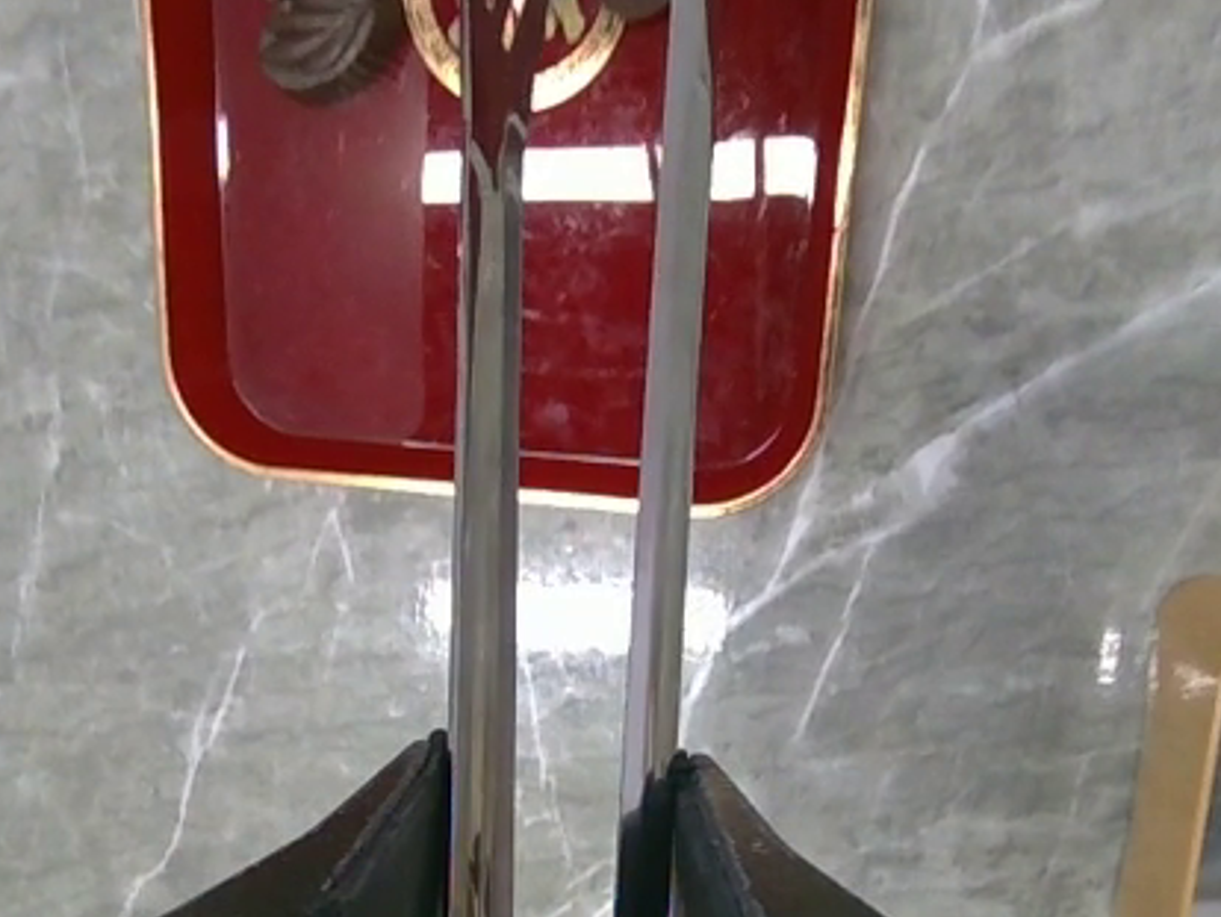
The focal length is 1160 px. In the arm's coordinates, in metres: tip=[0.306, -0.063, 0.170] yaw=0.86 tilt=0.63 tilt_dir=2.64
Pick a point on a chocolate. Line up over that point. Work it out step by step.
Chocolate: at (334, 25)
Going straight down, the gripper lands at: (688, 541)
Error right in the image ≈ -0.083 m
Error up in the image ≈ 0.122 m
Image right, in the arm's axes = (cos(yaw), sin(yaw)) = (cos(0.86), sin(0.86)) = (0.652, 0.758)
Image up, in the arm's axes = (-sin(yaw), cos(yaw)) = (-0.758, 0.652)
Move = error right × image right + error up × image up = -0.083 × (0.652, 0.758) + 0.122 × (-0.758, 0.652) = (-0.147, 0.017) m
Target = tip + move = (0.306, -0.063) + (-0.147, 0.017) = (0.159, -0.046) m
Distance to move = √((-0.147)² + 0.017²) = 0.148 m
Lined up before the move (within 0.02 m)? 0.148 ≥ 0.02, so no
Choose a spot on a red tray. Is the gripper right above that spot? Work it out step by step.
Red tray: at (308, 216)
Going straight down, the gripper lands at: (688, 541)
Error right in the image ≈ -0.099 m
Error up in the image ≈ 0.081 m
Image right, in the arm's axes = (cos(yaw), sin(yaw)) = (cos(0.86), sin(0.86)) = (0.652, 0.758)
Image up, in the arm's axes = (-sin(yaw), cos(yaw)) = (-0.758, 0.652)
Move = error right × image right + error up × image up = -0.099 × (0.652, 0.758) + 0.081 × (-0.758, 0.652) = (-0.126, -0.022) m
Target = tip + move = (0.306, -0.063) + (-0.126, -0.022) = (0.180, -0.085) m
Distance to move = √((-0.126)² + (-0.022)²) = 0.128 m
Lined up (within 0.02 m)? 0.128 ≥ 0.02, so no
